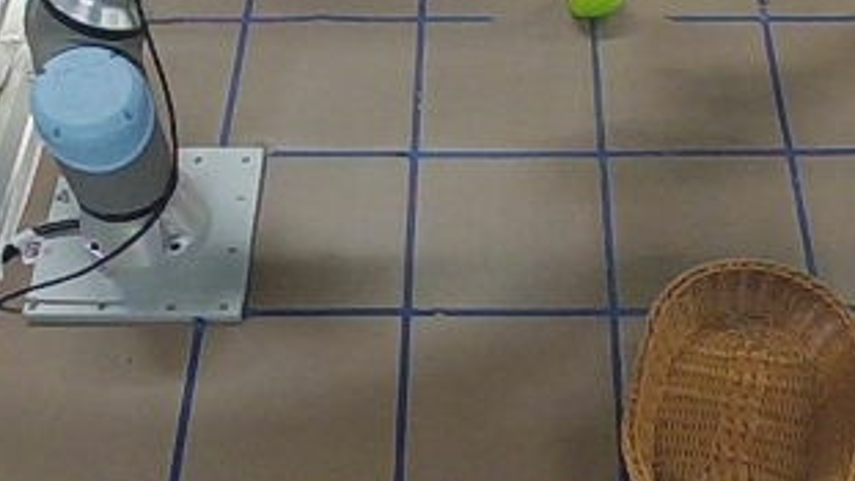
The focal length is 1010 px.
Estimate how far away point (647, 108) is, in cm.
133.7
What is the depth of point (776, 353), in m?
1.134
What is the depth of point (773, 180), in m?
1.272
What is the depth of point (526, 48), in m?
1.395
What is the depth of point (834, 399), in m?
1.074
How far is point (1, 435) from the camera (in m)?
1.105
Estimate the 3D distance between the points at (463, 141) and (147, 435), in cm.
53.7
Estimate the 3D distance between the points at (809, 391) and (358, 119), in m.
0.671
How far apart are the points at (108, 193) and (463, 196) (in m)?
0.415
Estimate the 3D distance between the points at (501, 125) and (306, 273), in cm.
32.6
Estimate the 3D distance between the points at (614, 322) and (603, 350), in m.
0.040
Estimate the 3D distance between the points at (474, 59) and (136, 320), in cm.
57.2
